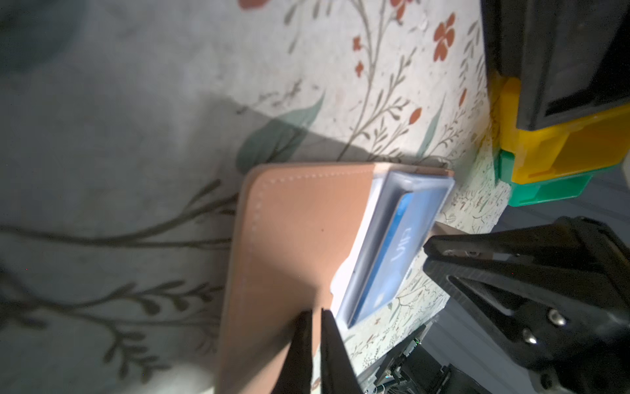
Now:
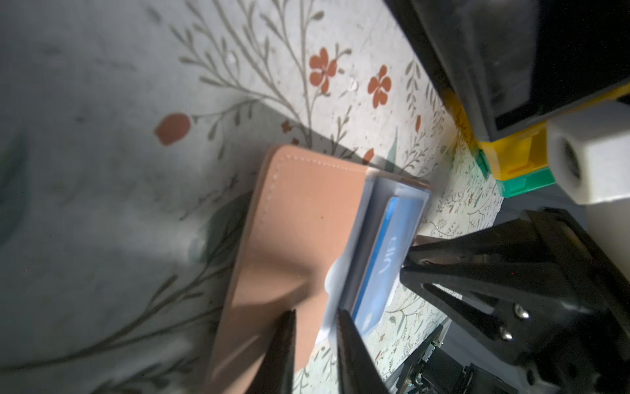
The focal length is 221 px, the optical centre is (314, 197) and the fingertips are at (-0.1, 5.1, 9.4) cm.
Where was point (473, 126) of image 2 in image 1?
[519, 108]
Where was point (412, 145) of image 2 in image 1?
[452, 121]
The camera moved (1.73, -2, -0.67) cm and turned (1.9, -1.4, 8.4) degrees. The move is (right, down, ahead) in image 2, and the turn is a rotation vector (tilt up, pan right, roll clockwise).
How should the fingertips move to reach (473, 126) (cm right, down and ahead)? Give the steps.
Match in image 1: (519, 108)
Lens distortion: small
With the camera's turn undone = (519, 108) rotated by (-1.9, 1.4, -8.4) degrees = (511, 85)
Parallax in y = 85 - 126 = -41 px
Pixels from centre = 85 - 197 = -112 px
Depth = (focal length × move down - pixels from centre × move ahead) / parallax = (221 × (-2) - (-112) × (-0.67)) / (-41) = (-442 - 75.04) / (-41) = -517.04 / (-41) = 12.6 cm
Right of the camera ≈ 9.0 cm
Down from the camera ≈ -3.8 cm
Offset = (right, down, depth) - fingertips = (9.0, -3.8, 12.6) - (-0.1, 5.1, 9.4) = (9.1, -8.9, 3.2) cm
Between the fingers? no
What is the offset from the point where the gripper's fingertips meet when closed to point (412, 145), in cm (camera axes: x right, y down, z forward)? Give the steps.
Match in image 1: (452, 121)
Lens distortion: small
With the camera's turn undone = (452, 121) rotated by (-1.9, 1.4, -8.4) degrees = (446, 108)
Parallax in y = 108 - 145 = -37 px
Pixels from centre = 108 - 197 = -89 px
Depth = (focal length × move down - pixels from centre × move ahead) / parallax = (221 × (-2) - (-89) × (-0.67)) / (-37) = (-442 - 59.63) / (-37) = -501.63 / (-37) = 13.6 cm
Right of the camera ≈ 6.0 cm
Down from the camera ≈ -3.0 cm
Offset = (right, down, depth) - fingertips = (6.0, -3.0, 13.6) - (-0.1, 5.1, 9.4) = (6.1, -8.1, 4.2) cm
Between the fingers? no
